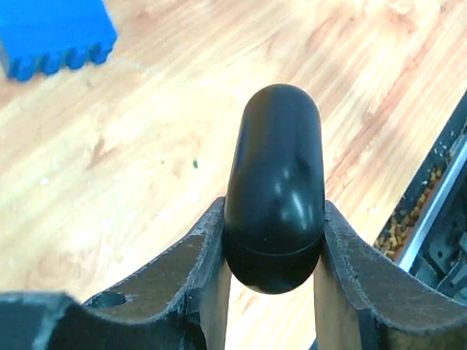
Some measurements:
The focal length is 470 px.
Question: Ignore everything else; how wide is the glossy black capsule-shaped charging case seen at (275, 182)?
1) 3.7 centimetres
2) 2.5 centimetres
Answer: 2

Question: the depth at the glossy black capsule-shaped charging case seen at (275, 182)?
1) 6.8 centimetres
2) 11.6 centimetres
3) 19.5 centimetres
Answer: 2

